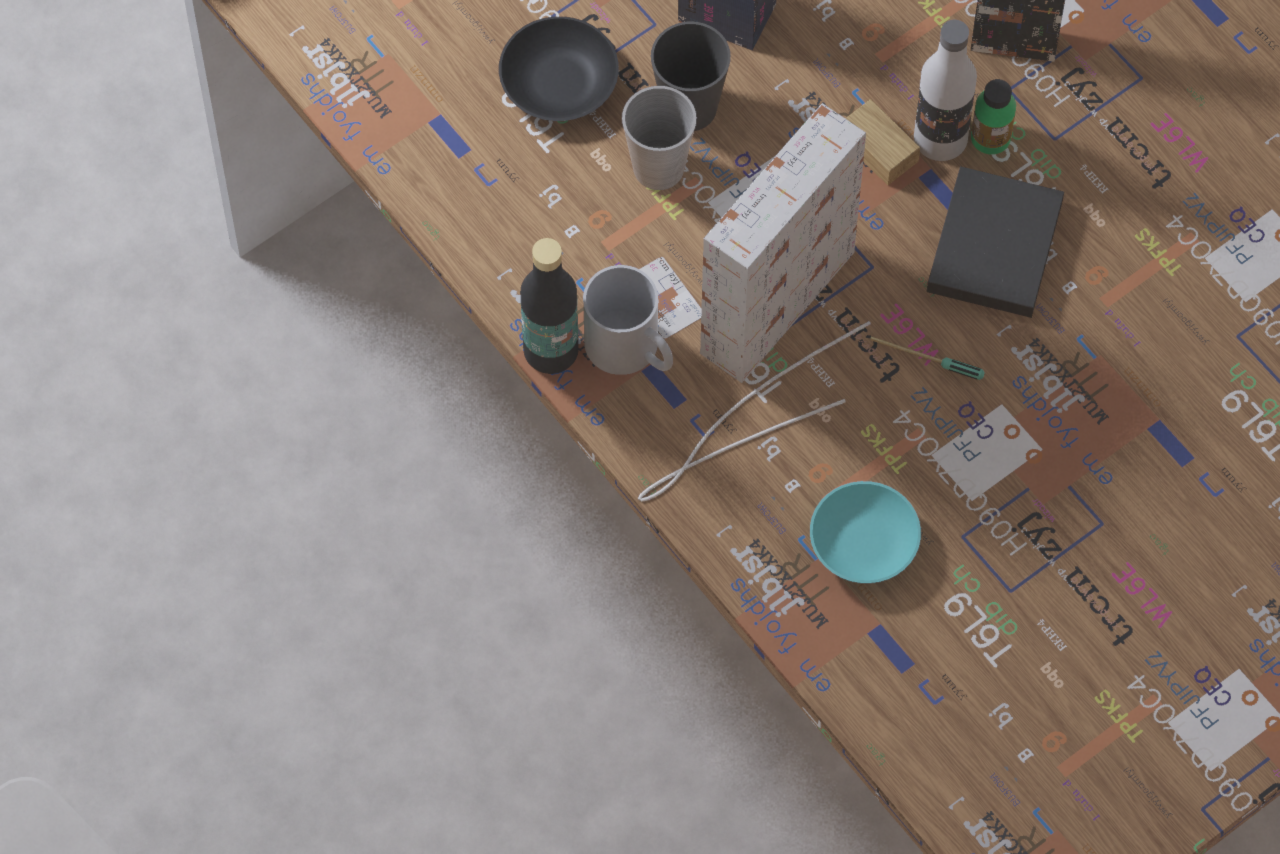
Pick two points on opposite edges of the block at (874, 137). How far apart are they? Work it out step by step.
Physical size ≈ 8.8 cm
Opposite edges: (851, 114), (906, 169)
Apparent size = √((906 - 851)² + (169 - 114)²) = 78 px
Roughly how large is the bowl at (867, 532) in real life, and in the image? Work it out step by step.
Physical size ≈ 11.6 cm
Opposite edges: (810, 532), (920, 532)
Apparent size = 920 - 810 = 110 px
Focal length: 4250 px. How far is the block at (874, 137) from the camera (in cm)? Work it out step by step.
Depth = focal length · physical size / apparent size = 4250 · 8.8 / 78 = 479.5 cm
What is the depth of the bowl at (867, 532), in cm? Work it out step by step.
Depth = focal length · physical size / apparent size = 4250 · 11.6 / 110 = 448.2 cm
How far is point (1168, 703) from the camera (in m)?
4.43
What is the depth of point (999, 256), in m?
4.62
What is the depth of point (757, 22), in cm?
472.0
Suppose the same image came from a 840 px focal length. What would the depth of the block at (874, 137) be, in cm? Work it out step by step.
Depth = focal length · physical size / apparent size = 840 · 8.8 / 78 = 94.8 cm
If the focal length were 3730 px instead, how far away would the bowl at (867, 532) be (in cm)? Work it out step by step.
Depth = focal length · physical size / apparent size = 3730 · 11.6 / 110 = 393.3 cm
